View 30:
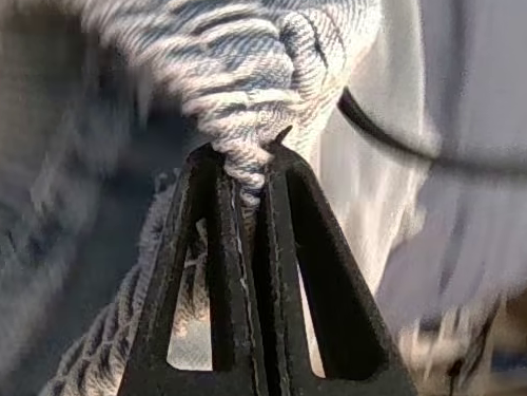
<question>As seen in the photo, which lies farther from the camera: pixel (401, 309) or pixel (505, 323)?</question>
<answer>pixel (505, 323)</answer>
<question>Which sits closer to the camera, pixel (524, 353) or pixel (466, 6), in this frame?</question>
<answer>pixel (466, 6)</answer>
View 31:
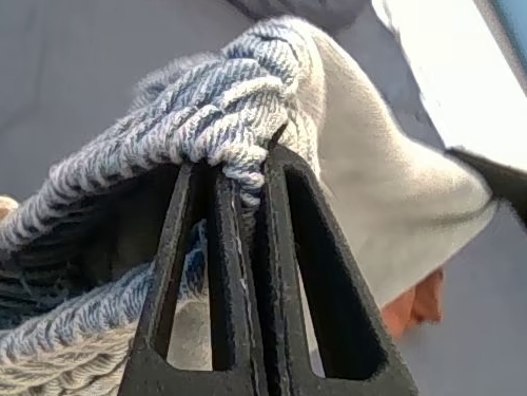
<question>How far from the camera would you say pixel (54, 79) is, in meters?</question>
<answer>0.89</answer>
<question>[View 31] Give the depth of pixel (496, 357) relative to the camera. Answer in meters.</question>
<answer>1.22</answer>
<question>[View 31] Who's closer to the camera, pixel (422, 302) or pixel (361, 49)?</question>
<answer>pixel (422, 302)</answer>
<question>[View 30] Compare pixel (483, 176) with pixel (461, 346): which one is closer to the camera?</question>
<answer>pixel (483, 176)</answer>
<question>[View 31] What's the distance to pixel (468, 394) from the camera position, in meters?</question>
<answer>1.13</answer>
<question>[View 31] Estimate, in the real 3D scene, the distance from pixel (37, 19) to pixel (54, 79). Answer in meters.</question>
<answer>0.09</answer>
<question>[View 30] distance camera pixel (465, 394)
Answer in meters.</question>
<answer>1.55</answer>
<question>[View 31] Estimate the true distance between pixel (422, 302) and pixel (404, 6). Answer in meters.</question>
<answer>0.64</answer>
